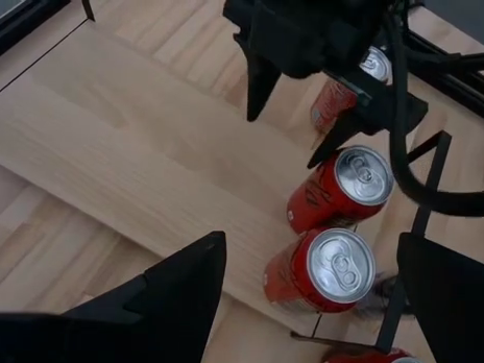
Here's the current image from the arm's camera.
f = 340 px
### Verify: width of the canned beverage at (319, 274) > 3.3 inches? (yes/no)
No.

